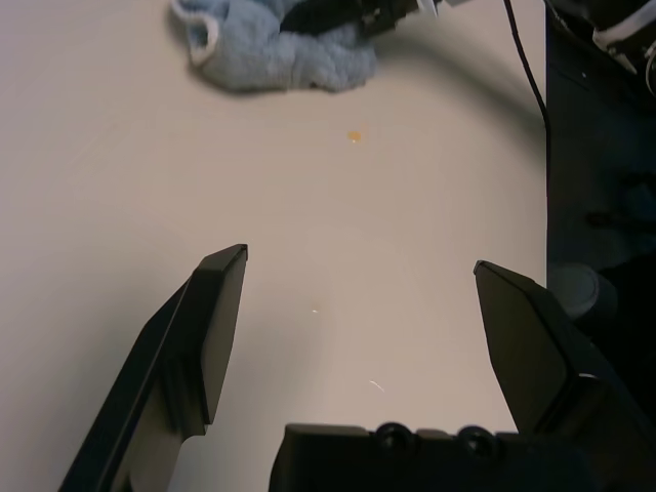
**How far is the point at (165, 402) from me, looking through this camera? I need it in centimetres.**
It's 7.7 centimetres away.

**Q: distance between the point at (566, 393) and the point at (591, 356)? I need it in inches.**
Roughly 0.4 inches.

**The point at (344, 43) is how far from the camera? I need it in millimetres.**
The point at (344, 43) sits about 332 millimetres away.

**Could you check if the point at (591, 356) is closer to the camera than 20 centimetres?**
yes

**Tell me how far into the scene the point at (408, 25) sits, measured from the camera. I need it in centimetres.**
The depth is 41.7 centimetres.

